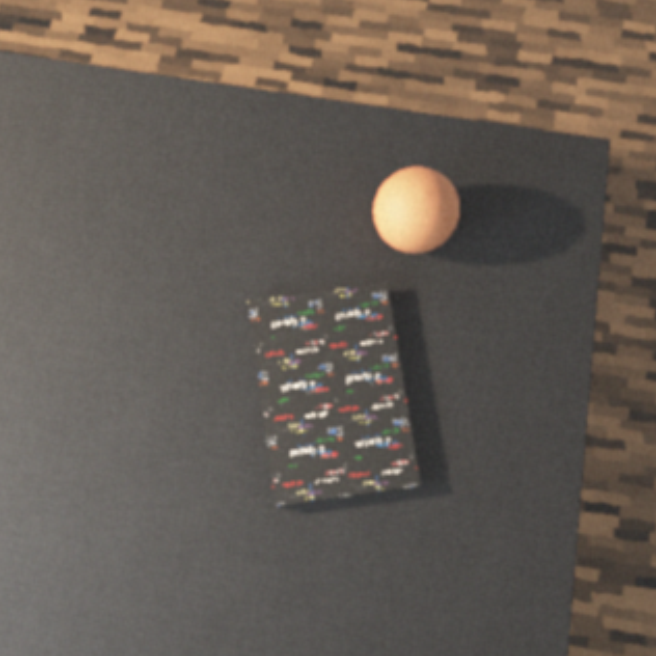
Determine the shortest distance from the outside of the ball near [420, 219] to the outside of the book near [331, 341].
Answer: roughly 29 mm
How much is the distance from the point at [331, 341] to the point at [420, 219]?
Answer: roughly 121 mm
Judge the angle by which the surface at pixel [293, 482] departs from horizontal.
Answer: roughly 0°
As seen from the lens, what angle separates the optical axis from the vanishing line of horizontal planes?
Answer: roughly 75°
